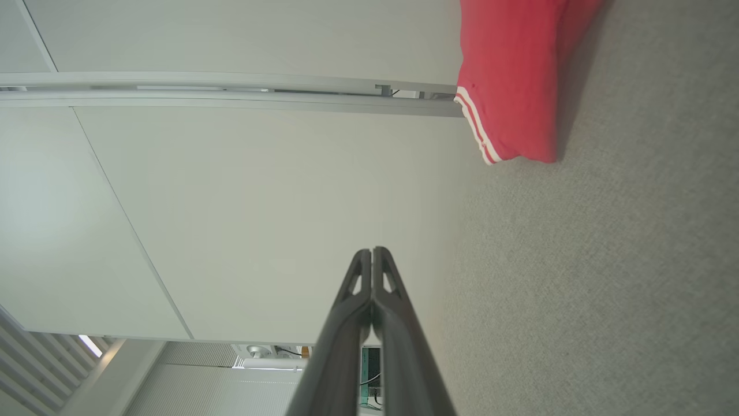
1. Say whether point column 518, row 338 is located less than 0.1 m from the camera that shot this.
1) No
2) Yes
1)
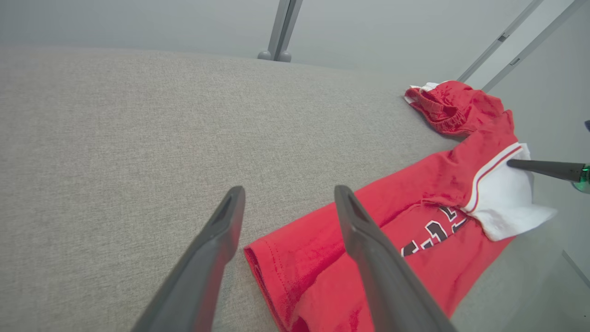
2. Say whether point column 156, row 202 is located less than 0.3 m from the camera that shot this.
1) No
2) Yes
2)
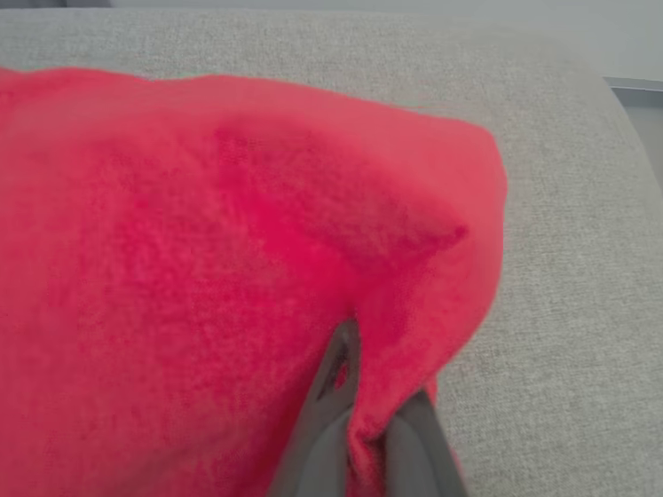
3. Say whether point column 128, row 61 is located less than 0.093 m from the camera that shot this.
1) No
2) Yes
1)
